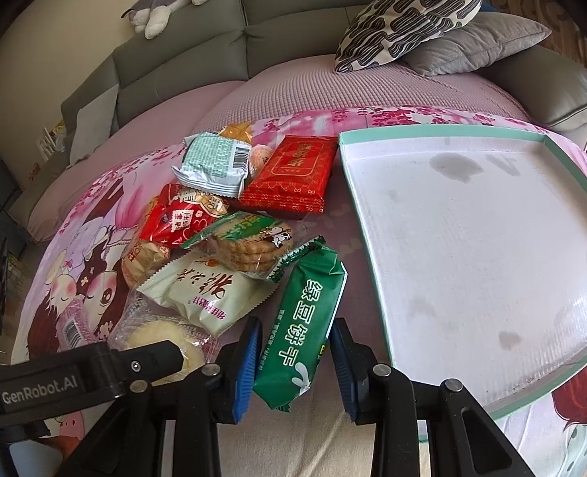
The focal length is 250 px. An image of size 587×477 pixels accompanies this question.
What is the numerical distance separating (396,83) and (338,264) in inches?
15.78

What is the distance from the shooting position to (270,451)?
0.092 m

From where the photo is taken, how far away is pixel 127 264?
6.60 inches

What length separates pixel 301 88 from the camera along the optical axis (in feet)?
1.295

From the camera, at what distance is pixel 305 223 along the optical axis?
18.7cm

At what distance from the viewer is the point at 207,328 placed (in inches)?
4.76

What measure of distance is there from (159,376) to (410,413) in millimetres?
110

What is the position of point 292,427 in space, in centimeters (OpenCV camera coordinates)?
(-0.1, 9.8, 10.0)

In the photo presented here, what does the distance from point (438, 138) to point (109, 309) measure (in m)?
0.369

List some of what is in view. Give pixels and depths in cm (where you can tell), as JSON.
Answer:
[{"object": "cracker sleeve", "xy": [248, 245], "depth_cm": 14.1}, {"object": "red packet", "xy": [177, 217], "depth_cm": 16.7}, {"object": "cream packet", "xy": [208, 292], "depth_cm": 13.1}, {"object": "plush toy", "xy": [169, 6]}, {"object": "flat red box", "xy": [292, 174], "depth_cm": 17.6}, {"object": "green biscuit packet", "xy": [304, 317], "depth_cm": 9.9}]

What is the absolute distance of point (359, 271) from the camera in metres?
0.151

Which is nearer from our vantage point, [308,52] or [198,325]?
[198,325]

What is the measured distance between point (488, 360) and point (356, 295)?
93 millimetres

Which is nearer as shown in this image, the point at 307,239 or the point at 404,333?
the point at 404,333

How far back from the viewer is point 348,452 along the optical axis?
0.277ft

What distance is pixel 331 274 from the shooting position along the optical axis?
0.108 meters

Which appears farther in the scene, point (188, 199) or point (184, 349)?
point (188, 199)

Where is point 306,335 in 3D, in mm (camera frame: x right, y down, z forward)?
(6, 40, 96)
